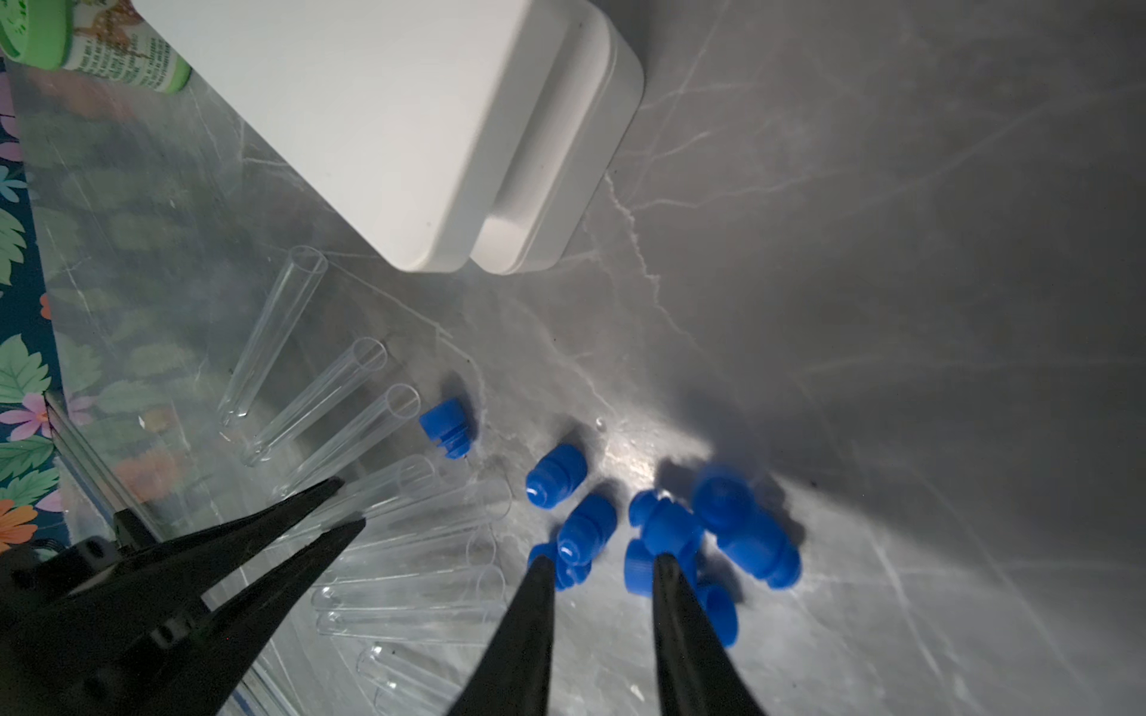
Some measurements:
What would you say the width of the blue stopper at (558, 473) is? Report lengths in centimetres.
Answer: I'd say 1.5 centimetres.
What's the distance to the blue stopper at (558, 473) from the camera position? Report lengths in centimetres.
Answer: About 13.1 centimetres.
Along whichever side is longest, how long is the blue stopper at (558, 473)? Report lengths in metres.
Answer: Roughly 0.022 metres.
